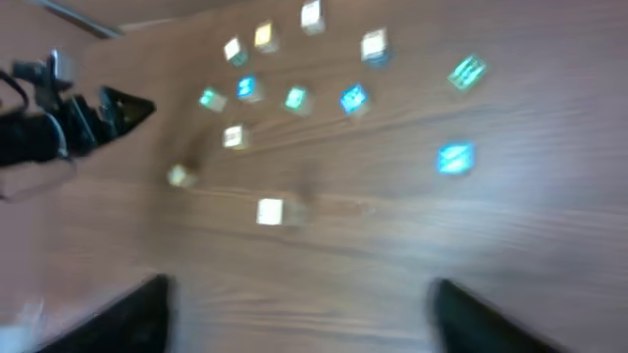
Dragging a cursor across the photo from the right edge to the left edge, which would it pass first, the blue-faced cube at pixel <456, 153> or the green-marked cube at pixel <297, 104>? -> The blue-faced cube
If I flick the blue-faced cube at pixel <456, 153> sideways toward whichever left-or-right border of the image is farthest, does it go left or right? -> Left
